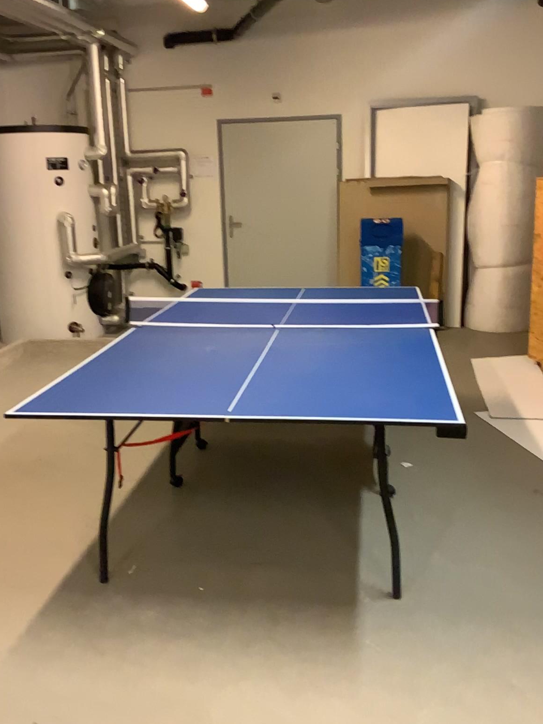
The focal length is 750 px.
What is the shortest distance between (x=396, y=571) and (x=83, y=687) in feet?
3.74

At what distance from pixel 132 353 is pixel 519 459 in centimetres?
212

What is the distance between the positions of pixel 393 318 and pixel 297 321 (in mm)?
470

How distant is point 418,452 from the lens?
13.5 ft

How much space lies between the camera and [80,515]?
3462 millimetres

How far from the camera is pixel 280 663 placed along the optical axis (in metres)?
2.41

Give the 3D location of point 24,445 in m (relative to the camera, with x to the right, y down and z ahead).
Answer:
(-1.44, 0.48, 4.36)

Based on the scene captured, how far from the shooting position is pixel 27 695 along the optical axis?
2298mm

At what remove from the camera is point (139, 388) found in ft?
8.88

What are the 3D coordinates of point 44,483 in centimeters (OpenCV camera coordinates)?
(-115, 62, 382)

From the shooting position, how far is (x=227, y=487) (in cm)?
373

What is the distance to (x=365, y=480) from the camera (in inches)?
149

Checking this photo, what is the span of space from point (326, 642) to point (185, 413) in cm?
89

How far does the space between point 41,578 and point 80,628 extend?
401mm

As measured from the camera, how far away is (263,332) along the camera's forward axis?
3.51 m

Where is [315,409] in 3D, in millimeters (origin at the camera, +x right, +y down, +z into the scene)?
(142, 153, 2400)

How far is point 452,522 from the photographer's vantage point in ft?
10.8
